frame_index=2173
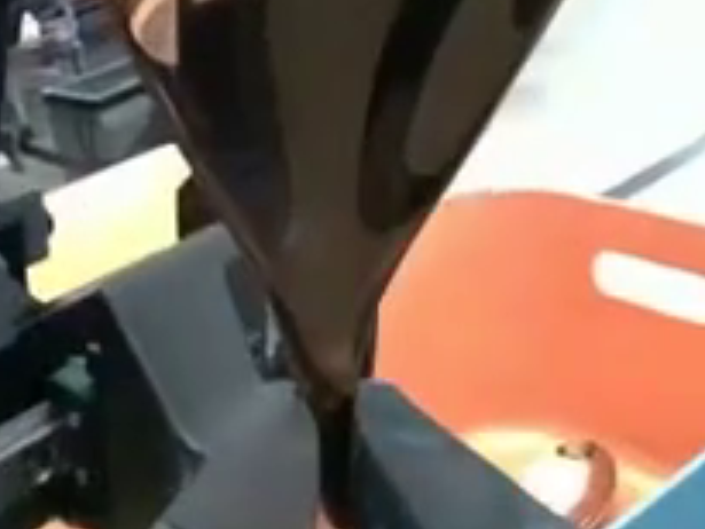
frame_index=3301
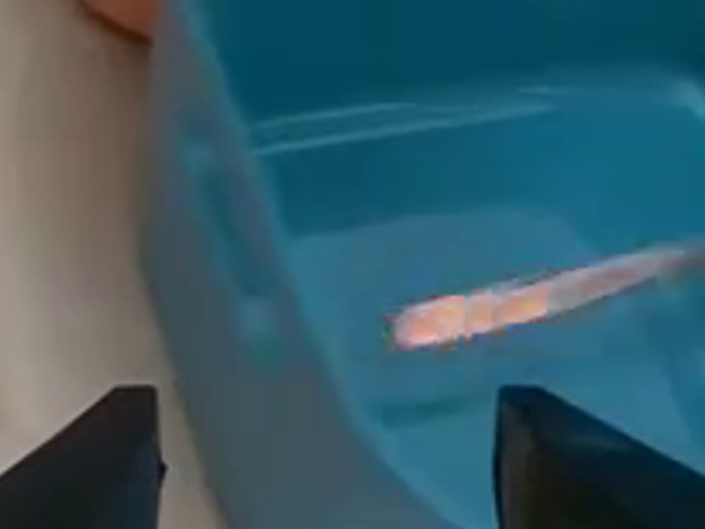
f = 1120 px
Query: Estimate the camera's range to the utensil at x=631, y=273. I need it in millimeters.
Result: 372 millimeters.
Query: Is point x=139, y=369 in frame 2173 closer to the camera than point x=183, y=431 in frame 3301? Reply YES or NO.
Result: YES.
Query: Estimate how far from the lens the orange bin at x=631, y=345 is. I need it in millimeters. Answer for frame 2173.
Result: 482 millimeters.
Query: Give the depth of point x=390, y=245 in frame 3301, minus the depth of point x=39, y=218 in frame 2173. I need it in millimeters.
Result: 179 millimeters.
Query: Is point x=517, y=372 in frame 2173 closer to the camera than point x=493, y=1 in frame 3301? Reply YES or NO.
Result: NO.
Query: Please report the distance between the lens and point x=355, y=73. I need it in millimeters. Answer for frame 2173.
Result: 93 millimeters.
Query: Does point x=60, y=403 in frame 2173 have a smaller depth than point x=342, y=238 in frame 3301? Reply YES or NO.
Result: YES.
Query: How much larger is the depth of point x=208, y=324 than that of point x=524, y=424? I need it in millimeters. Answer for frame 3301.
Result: 156 millimeters.
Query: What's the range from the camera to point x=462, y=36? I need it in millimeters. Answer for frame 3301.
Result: 358 millimeters.
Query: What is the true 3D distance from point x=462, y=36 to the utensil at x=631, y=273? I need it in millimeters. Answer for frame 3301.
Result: 94 millimeters.
